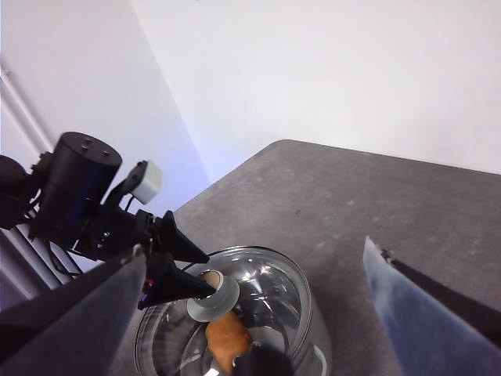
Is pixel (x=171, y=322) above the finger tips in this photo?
no
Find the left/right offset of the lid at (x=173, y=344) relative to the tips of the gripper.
1.3 centimeters left
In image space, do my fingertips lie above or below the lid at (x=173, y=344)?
above
